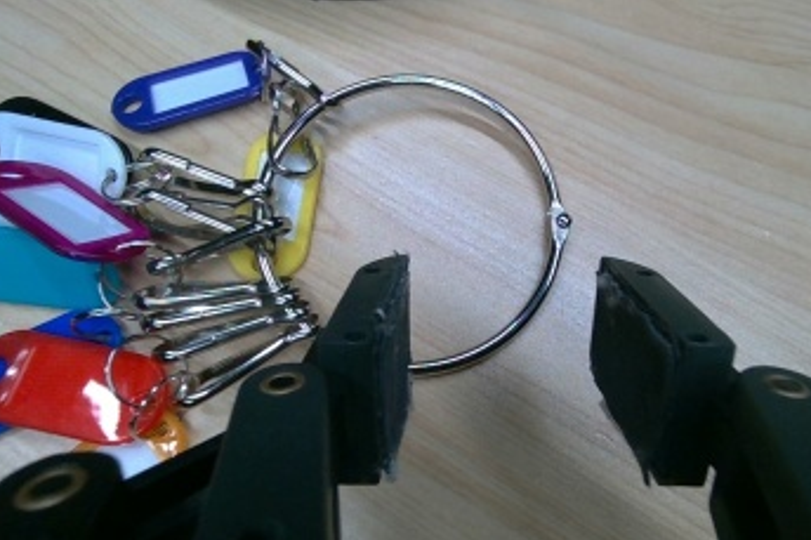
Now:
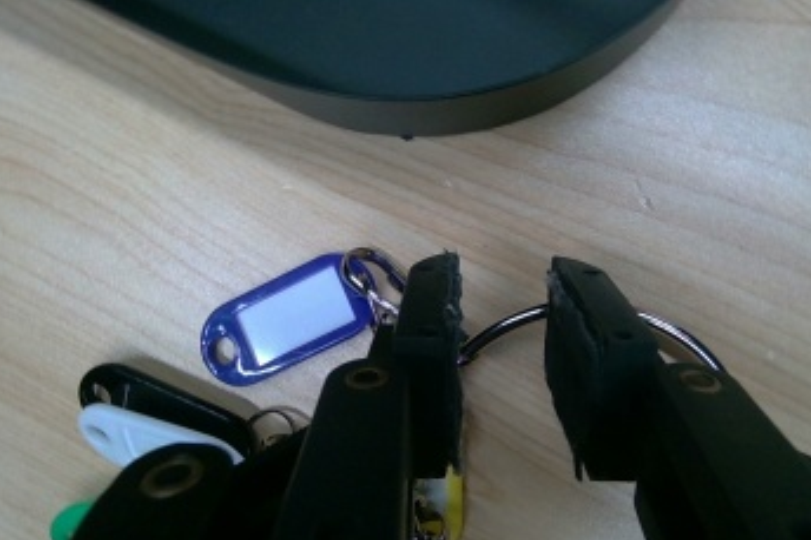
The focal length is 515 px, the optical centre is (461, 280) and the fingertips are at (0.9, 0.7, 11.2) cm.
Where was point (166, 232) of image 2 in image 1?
[109, 33]
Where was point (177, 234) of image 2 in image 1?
[121, 36]
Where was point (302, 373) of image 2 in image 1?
[191, 132]
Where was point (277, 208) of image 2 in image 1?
[204, 27]
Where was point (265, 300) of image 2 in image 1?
[176, 79]
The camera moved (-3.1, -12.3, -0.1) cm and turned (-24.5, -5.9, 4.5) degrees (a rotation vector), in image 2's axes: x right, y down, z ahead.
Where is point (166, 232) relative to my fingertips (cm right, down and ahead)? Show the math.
In image 1: (109, 33)
Lens distortion: small
Corrected for the turn = (109, 33) rotated by (24.5, 5.9, -4.5) degrees = (42, -253)
Parallax in y = -253 − 232 = -485 px
Pixels from centre = -253 − 280 = -533 px
Depth = (focal length × move down − pixels from centre × move ahead) / parallax = (515 × (-12.3) − (-533) × (-0.1)) / (-485) = (-6334.5 − 53.3) / (-485) = -6387.8 / (-485) = 13.2 cm
Right of the camera = (x − centre x) × depth / focal length = (166 − 461) × 13.2 / 515 = -7.6 cm
Down from the camera = (y − centre y) × depth / focal length = (232 − 280) × 13.2 / 515 = -1.2 cm
From the fingertips = (right, down, depth) − fingertips = (-7.6, -1.2, 13.2) − (0.9, 0.7, 11.2) = (-8.5, -1.9, 2.0) cm
Between the fingers? no
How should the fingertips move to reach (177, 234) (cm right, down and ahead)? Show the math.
In image 1: (121, 36)
Lens distortion: small
Corrected for the turn = (121, 36) rotated by (24.5, 5.9, -4.5) degrees = (57, -251)
Parallax in y = -251 − 234 = -485 px
Pixels from centre = -251 − 280 = -531 px
Depth = (focal length × move down − pixels from centre × move ahead) / parallax = (515 × (-12.3) − (-531) × (-0.1)) / (-485) = (-6334.5 − 53.1) / (-485) = -6387.6 / (-485) = 13.2 cm
Right of the camera = (x − centre x) × depth / focal length = (177 − 461) × 13.2 / 515 = -7.3 cm
Down from the camera = (y − centre y) × depth / focal length = (234 − 280) × 13.2 / 515 = -1.2 cm
From the fingertips = (right, down, depth) − fingertips = (-7.3, -1.2, 13.2) − (0.9, 0.7, 11.2) = (-8.2, -1.9, 2.0) cm
Between the fingers? no
